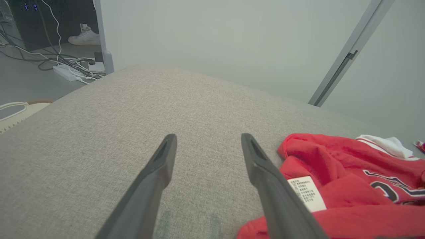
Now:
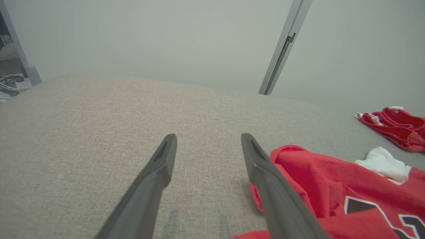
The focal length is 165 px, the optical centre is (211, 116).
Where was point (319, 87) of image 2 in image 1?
[375, 110]
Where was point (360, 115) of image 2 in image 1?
[419, 144]
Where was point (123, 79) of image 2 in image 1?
[192, 73]
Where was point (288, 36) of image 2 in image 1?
[349, 53]
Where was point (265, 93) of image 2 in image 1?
[315, 104]
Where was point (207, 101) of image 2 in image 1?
[266, 103]
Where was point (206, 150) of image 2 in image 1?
[272, 144]
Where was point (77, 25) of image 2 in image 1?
[153, 22]
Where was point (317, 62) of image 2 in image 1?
[377, 82]
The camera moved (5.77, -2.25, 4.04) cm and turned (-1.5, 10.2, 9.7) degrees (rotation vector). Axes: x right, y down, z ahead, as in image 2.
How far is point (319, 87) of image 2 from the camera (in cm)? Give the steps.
In image 1: (375, 110)
Lens distortion: too large to triangulate
Depth ≈ 75.1 cm
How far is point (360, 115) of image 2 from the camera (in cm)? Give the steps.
In image 1: (419, 144)
Lens distortion: too large to triangulate
Depth ≈ 40.5 cm
